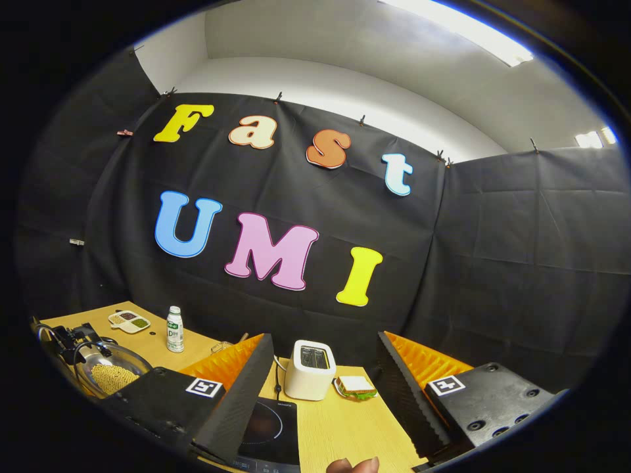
Operator: Range to pixel (368, 145)?
Options: 40 in | 65 in | 168 in | 104 in
Robot: 40 in
Operator: Report the depth value at pixel (207, 267).
Options: 56 in | 33 in | 160 in | 94 in
Robot: 33 in
Operator: What is the distance between pixel (268, 324) and pixel (500, 283), measured point to point?
Options: 62 in | 94 in | 41 in | 27 in
Robot: 41 in
